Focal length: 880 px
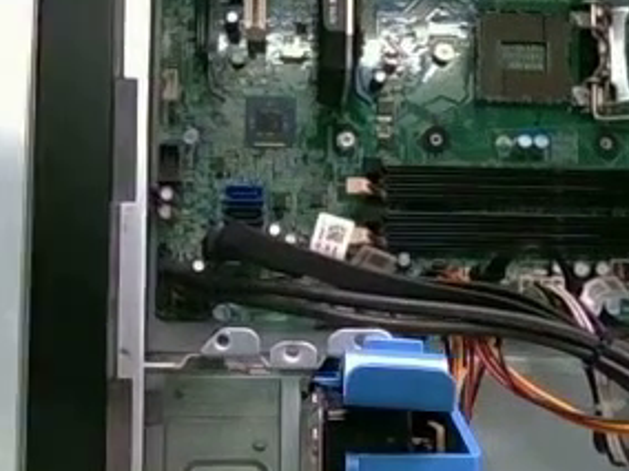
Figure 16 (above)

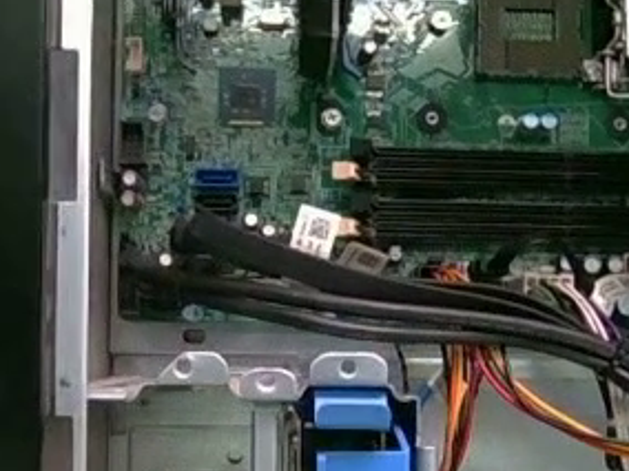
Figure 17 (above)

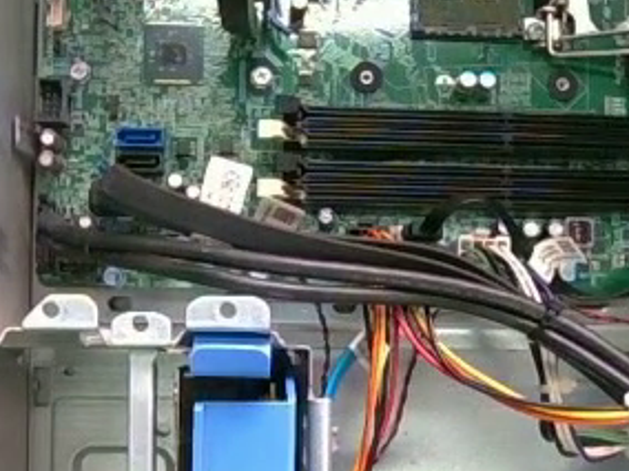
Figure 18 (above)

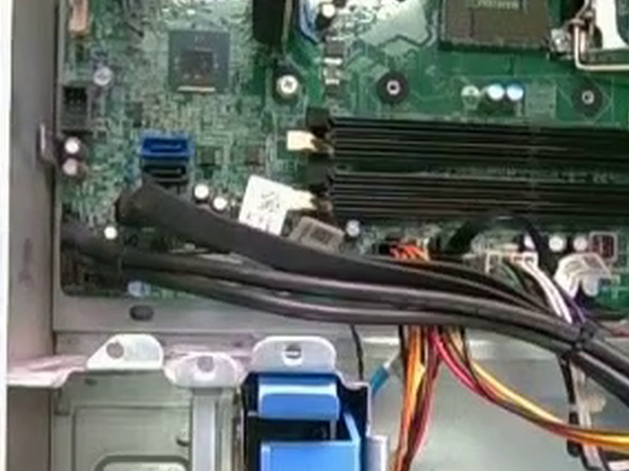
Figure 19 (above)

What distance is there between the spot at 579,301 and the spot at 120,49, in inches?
7.6 inches
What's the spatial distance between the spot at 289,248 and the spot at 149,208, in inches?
1.7 inches
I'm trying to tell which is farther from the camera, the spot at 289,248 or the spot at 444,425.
the spot at 444,425
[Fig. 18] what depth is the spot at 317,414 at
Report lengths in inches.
7.5 inches
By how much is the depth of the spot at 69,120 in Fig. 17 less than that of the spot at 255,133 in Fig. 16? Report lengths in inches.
7.6 inches
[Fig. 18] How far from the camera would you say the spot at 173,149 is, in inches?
12.9 inches
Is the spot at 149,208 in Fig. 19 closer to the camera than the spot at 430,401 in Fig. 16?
no
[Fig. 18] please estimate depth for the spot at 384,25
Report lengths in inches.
13.4 inches
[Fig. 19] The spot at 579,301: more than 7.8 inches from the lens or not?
yes
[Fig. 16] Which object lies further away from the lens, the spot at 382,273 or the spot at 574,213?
the spot at 574,213
